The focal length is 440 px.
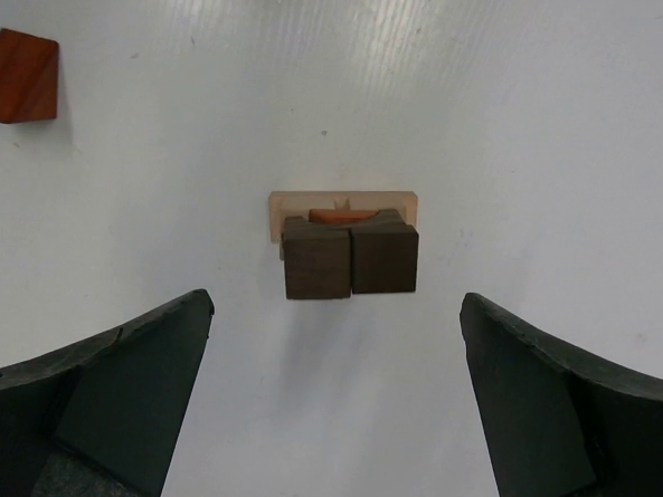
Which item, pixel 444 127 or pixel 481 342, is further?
pixel 444 127

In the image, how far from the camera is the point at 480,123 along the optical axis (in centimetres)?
26.4

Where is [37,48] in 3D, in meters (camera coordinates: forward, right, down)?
(0.239, -0.157, -0.107)

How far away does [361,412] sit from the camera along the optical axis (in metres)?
0.335

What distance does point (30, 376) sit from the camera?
0.259 ft

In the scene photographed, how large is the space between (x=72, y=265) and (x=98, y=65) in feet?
0.412

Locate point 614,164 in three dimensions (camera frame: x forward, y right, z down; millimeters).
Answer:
(275, 183, -54)

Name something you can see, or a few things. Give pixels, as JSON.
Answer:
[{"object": "light tan base block", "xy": [341, 207]}]

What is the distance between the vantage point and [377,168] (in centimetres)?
27.2

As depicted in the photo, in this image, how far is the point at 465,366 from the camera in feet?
1.067

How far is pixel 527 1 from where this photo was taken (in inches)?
9.52

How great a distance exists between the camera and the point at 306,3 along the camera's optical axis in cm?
24.0

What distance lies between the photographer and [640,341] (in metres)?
0.322

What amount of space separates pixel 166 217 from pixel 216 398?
0.139 meters

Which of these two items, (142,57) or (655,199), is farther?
(655,199)

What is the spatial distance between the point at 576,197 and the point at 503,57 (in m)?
0.103

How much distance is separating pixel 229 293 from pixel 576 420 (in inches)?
9.91

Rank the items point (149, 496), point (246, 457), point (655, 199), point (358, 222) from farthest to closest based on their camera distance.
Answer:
point (246, 457), point (655, 199), point (358, 222), point (149, 496)
